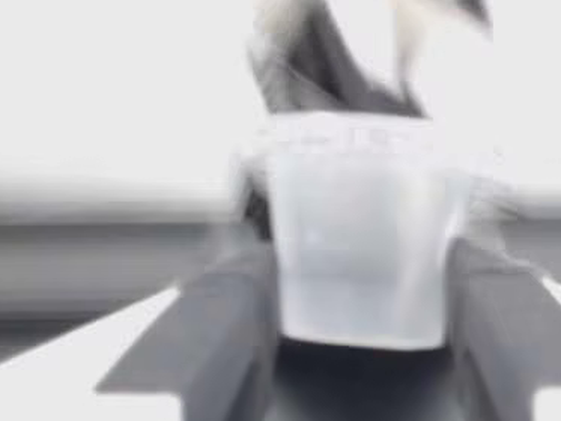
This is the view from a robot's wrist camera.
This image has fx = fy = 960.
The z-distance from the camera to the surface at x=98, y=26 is 86.5 cm.
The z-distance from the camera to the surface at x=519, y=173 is 88.3 cm.
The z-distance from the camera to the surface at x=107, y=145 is 90.7 cm.
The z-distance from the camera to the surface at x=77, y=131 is 90.4 cm.
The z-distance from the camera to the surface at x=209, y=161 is 91.1 cm.
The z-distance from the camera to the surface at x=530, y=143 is 87.2 cm.
